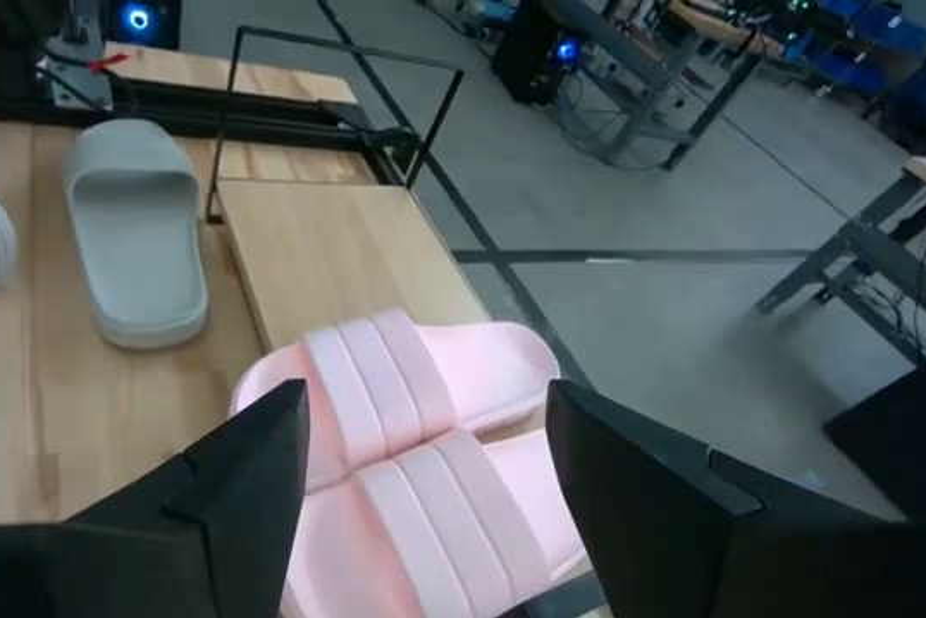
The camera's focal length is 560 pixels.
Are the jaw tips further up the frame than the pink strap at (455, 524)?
Yes.

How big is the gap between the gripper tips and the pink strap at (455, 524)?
7.7 inches.

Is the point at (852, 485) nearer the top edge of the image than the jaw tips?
No.

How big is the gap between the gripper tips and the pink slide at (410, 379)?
8.9 inches.

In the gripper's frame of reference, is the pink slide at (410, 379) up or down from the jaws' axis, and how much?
Down 4.0 inches.

